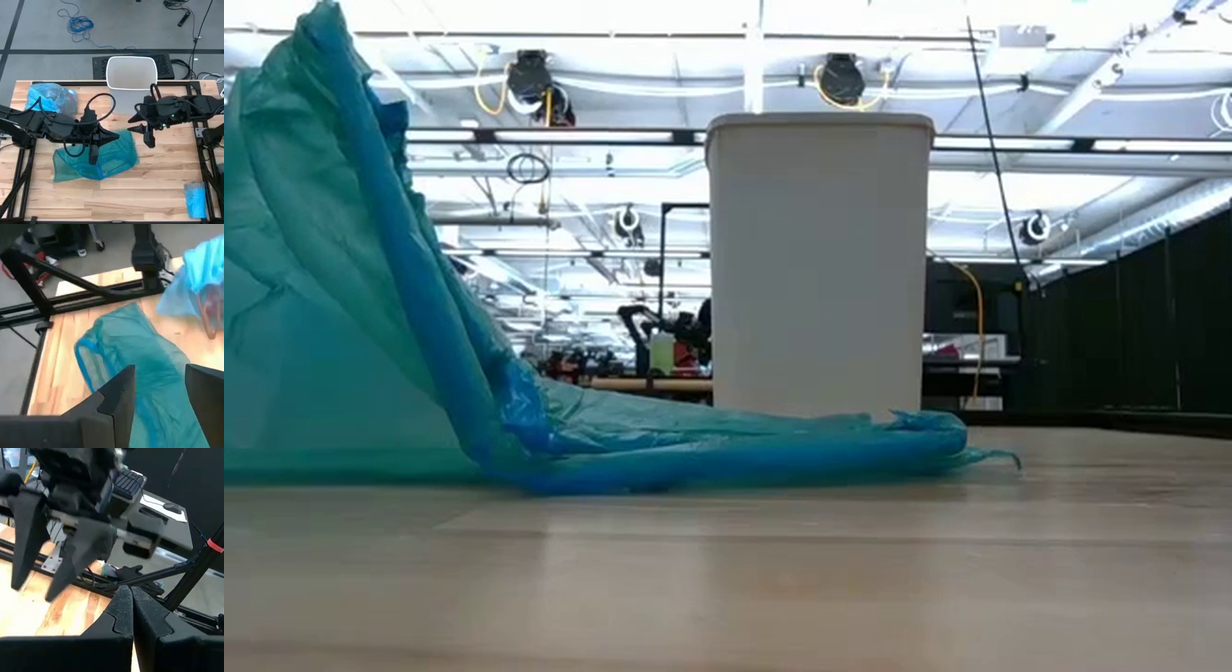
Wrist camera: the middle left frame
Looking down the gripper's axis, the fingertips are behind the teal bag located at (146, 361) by 11.2 inches.
